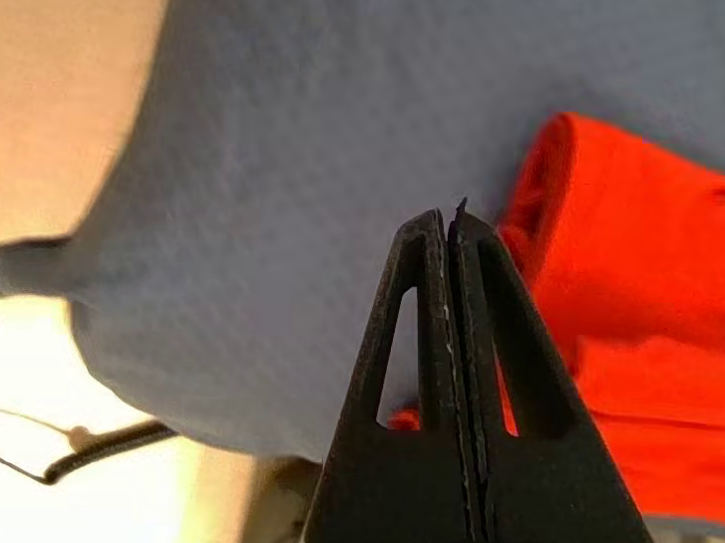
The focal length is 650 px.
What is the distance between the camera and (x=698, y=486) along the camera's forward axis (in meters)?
0.263

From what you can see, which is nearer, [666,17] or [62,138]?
[666,17]

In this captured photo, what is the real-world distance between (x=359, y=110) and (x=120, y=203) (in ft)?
0.294

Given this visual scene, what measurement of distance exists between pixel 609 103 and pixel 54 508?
78.4cm

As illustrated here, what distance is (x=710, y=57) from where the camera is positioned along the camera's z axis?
0.752 ft

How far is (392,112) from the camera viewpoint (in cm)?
20.9

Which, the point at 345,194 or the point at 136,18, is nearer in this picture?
the point at 345,194

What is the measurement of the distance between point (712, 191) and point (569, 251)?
65 mm

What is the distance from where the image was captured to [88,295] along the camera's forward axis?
0.231 meters

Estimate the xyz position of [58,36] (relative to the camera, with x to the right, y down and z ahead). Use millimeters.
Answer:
(-331, -257, 712)

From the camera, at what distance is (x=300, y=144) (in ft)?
0.694

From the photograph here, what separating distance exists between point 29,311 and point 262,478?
334 millimetres

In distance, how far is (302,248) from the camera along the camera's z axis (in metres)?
0.219

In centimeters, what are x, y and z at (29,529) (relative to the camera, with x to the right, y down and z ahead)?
(-38.5, 29.9, 77.0)

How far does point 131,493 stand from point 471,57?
2.429ft

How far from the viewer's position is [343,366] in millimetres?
236

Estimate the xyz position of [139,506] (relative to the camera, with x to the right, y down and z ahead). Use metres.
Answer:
(-0.267, 0.282, 0.794)

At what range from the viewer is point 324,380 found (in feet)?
0.782

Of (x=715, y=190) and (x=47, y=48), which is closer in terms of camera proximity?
(x=715, y=190)

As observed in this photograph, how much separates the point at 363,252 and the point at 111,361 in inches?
4.43

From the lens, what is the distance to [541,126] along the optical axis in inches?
8.48
